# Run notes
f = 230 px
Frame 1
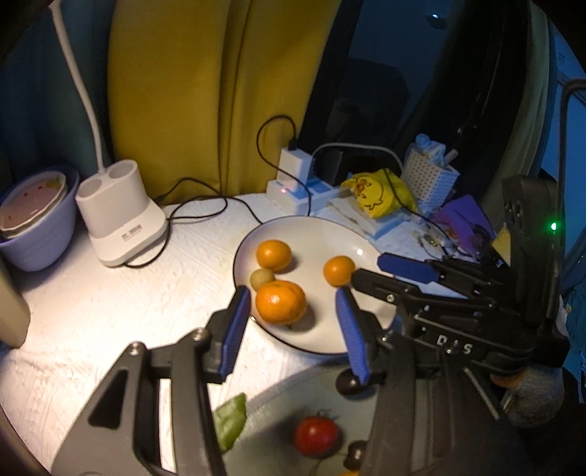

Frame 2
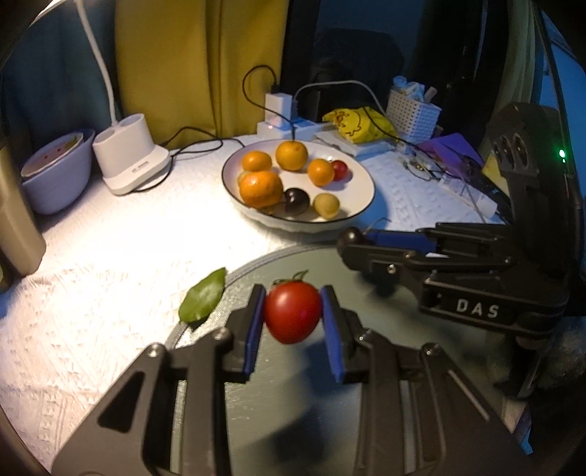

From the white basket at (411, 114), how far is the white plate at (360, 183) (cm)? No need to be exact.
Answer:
Approximately 28 centimeters
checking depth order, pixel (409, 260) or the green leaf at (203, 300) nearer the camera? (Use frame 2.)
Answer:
Pixel (409, 260)
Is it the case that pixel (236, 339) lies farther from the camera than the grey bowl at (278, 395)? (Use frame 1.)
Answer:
Nope
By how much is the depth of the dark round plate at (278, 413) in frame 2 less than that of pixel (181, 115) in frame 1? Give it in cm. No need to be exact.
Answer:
10 centimeters
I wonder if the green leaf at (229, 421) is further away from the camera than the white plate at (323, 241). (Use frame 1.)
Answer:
Nope
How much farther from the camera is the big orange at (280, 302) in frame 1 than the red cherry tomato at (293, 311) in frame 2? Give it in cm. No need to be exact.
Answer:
7 centimeters
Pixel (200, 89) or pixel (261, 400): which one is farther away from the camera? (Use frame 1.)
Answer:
Pixel (200, 89)
